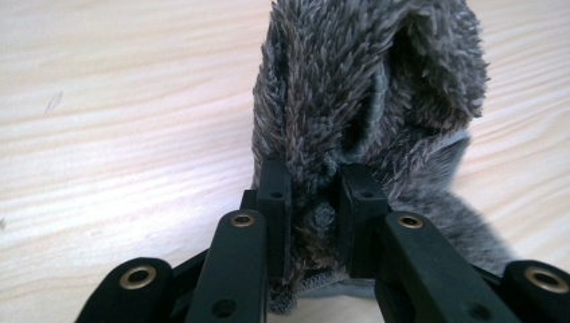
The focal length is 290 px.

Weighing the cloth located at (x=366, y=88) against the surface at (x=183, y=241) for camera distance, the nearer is the cloth located at (x=366, y=88).
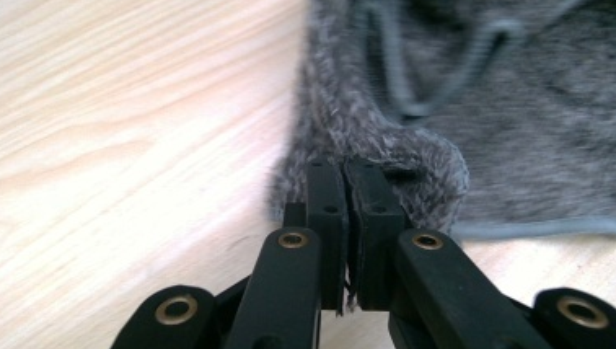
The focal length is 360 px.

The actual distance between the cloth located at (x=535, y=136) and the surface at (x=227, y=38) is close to 14.8 cm.
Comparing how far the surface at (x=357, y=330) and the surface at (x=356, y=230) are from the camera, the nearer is the surface at (x=356, y=230).
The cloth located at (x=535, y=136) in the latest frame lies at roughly 14.4 cm from the camera.
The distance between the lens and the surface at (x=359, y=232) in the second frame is 8.1 cm.
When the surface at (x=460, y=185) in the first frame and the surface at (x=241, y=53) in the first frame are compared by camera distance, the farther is the surface at (x=241, y=53) in the first frame.
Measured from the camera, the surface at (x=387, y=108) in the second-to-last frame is 9.6 cm away.
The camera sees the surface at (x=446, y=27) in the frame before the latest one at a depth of 7.9 cm.
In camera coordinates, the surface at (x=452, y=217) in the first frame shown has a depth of 16.1 cm.
